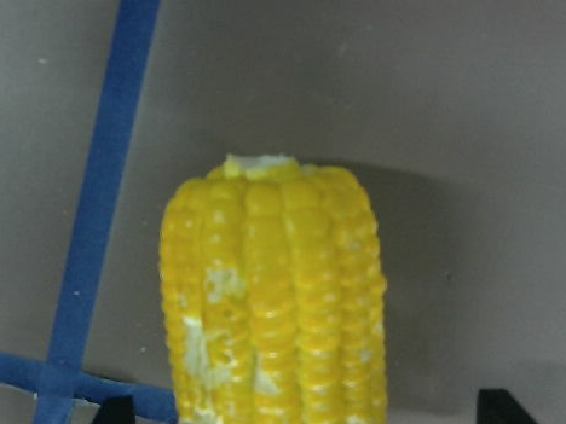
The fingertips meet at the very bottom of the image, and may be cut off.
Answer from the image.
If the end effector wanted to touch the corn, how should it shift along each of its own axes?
Left: 1 centimetre, up: 5 centimetres, back: 5 centimetres.
